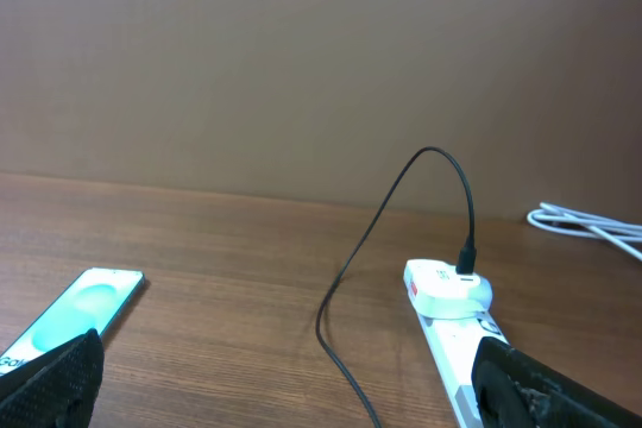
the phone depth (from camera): 36.6 cm.
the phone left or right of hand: Left.
